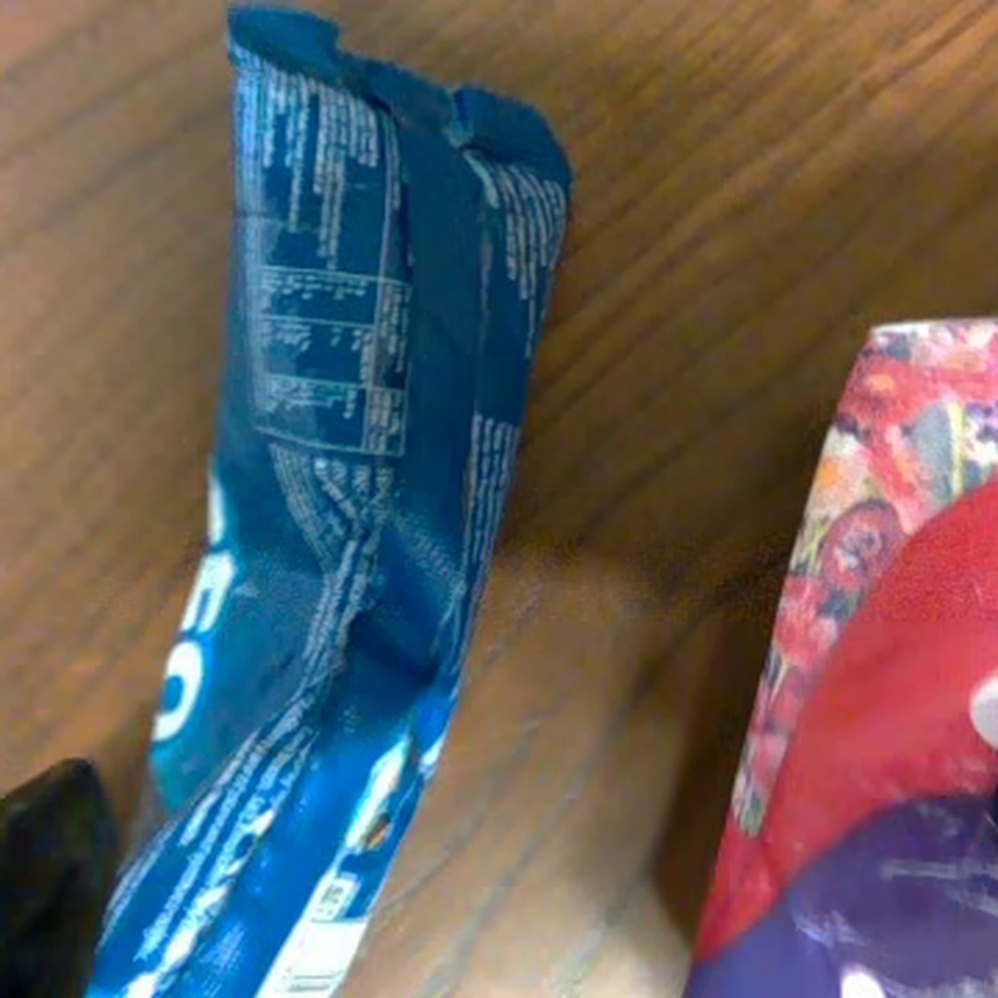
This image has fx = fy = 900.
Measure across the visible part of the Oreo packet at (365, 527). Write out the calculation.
Real span ≈ 4.7 cm
Endpoints: (208, 505), (490, 545)
Apparent span = √((490 - 208)² + (545 - 505)²) = 285 px
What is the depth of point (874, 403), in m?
0.115
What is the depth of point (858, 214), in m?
0.160
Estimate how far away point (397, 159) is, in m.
0.134
